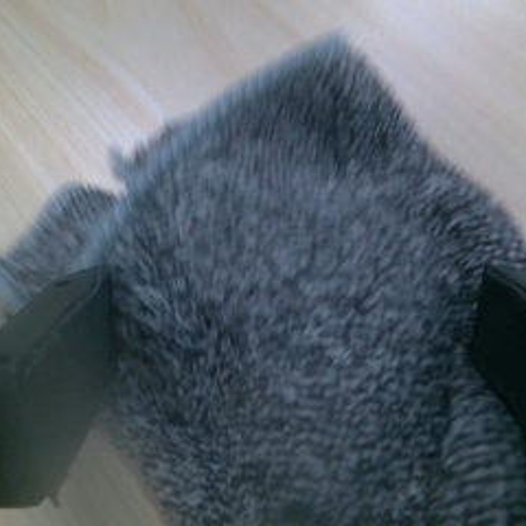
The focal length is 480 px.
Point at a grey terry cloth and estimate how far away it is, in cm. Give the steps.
Pixel: (294, 239)
Opposite edges: (148, 479), (520, 235)
Size in the image = sqrt((520 - 148)^2 + (479 - 235)^2) = 445 px
Real size: about 10.7 cm
Distance from the camera = focal length * real size / size in the image = 480 * 10.7 / 445 = 11.5 cm
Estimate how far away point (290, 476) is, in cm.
9.7
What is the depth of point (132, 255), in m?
0.116
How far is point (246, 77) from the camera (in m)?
0.167
